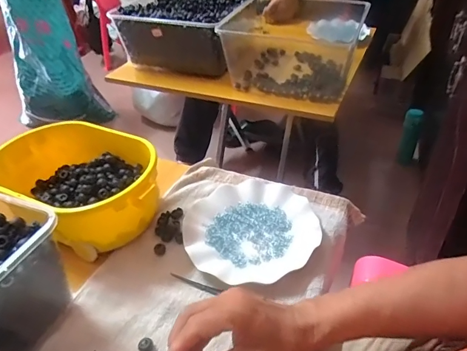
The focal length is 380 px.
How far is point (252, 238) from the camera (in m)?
0.53
